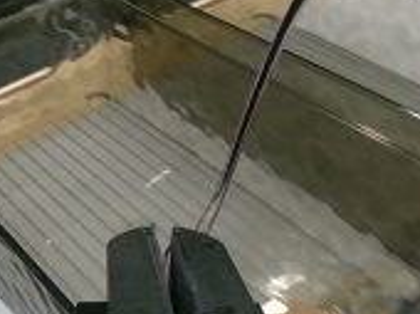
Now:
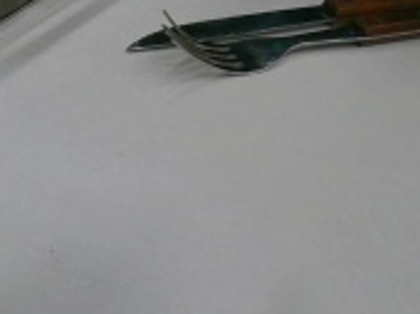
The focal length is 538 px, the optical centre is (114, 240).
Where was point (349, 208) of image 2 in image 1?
out of view
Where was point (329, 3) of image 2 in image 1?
out of view
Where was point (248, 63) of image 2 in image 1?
out of view
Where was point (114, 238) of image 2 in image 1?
out of view
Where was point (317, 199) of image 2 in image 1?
out of view
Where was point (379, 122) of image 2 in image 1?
out of view
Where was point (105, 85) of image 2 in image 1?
out of view
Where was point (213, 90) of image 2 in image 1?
out of view
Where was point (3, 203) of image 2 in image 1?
out of view
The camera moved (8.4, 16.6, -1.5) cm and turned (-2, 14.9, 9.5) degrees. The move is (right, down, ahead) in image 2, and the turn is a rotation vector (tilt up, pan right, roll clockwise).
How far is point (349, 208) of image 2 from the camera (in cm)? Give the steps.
In image 1: out of view, so can't triangulate
Depth ≈ 19.0 cm
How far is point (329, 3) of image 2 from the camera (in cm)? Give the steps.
In image 1: out of view, so can't triangulate
Depth ≈ 26.5 cm
